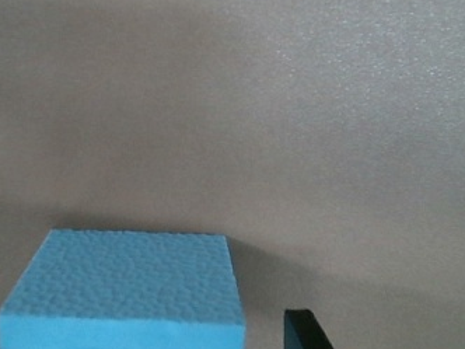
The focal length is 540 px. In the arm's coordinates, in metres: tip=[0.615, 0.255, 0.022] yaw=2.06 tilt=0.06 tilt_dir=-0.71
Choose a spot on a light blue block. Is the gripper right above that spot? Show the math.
Light blue block: pixel (121, 324)
Going straight down, the gripper lands at: (124, 321)
Error right in the picture ≈ 0.003 m
Error up in the picture ≈ 0.016 m
Picture right, in the arm's axes = (cos(yaw), sin(yaw)) = (cos(2.06), sin(2.06)) = (-0.470, 0.883)
Picture up, in the arm's axes = (-sin(yaw), cos(yaw)) = (-0.883, -0.470)
Move = error right × picture right + error up × picture up = 0.003 × (-0.470, 0.883) + 0.016 × (-0.883, -0.470) = (-0.016, -0.005) m
New position = tip + move = (0.615, 0.255) + (-0.016, -0.005) = (0.599, 0.250) m
Length of the move = √((-0.016)² + (-0.005)²) = 0.017 m
Lined up (within 0.02 m)? 0.017 < 0.02, so yes
